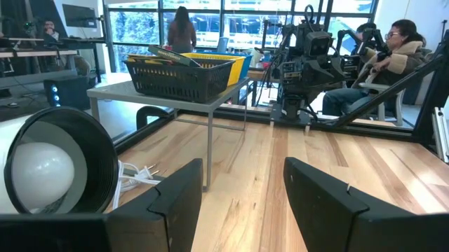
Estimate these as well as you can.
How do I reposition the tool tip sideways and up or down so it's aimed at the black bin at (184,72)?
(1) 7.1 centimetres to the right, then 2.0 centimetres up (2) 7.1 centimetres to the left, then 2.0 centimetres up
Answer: (2) 7.1 centimetres to the left, then 2.0 centimetres up
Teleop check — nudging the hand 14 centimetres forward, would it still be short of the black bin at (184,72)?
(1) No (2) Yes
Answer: (2) Yes
